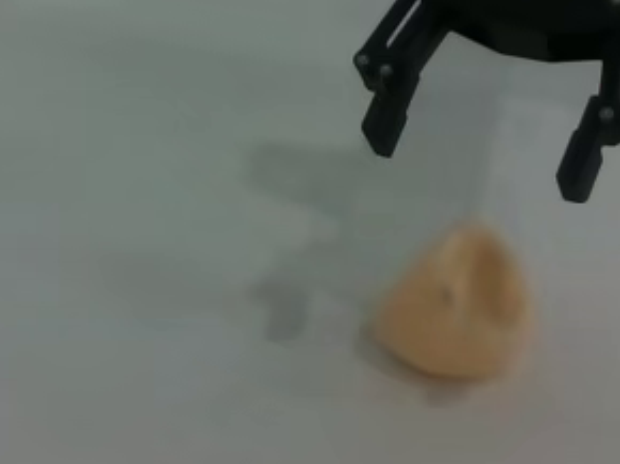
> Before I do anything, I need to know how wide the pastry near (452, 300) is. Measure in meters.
0.051 m
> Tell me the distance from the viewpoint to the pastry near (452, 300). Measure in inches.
18.8 in
